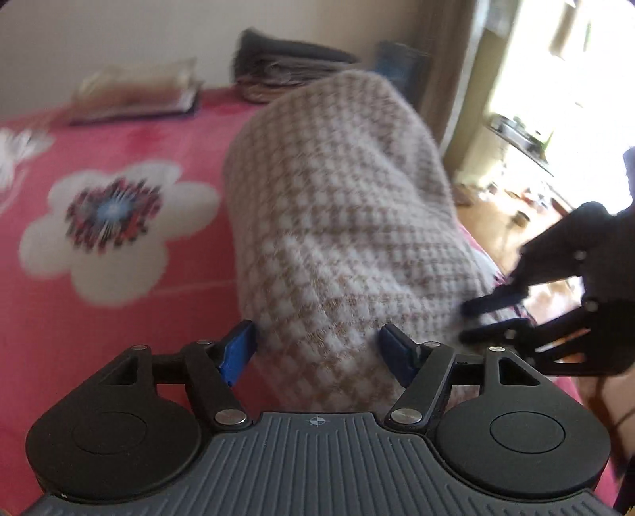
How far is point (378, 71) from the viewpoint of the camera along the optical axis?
1.30 metres

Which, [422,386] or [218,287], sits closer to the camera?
[422,386]

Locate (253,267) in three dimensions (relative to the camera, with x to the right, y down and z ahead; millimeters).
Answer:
(-34, 4, 152)

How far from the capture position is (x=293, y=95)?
194 mm

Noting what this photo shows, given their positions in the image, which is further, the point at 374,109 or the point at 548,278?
the point at 374,109

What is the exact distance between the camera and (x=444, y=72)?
1.19 meters

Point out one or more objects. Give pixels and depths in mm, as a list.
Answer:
- fuzzy tan-and-white checked knit garment (341, 222): 170 mm
- pink flowered bedspread (99, 317): 177 mm

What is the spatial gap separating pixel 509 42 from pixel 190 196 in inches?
72.43

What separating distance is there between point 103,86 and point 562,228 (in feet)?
2.31

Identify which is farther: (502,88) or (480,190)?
(480,190)

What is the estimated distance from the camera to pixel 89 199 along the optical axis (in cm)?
26.6

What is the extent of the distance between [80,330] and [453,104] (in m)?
1.65

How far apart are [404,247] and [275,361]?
0.339 feet

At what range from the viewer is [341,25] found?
1193 mm

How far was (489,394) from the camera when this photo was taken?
0.06m

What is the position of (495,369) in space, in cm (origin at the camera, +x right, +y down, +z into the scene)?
(5.3, 3.3, 7.4)

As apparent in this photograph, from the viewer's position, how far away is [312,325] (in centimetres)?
13.4

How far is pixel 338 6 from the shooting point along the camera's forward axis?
43.41 inches
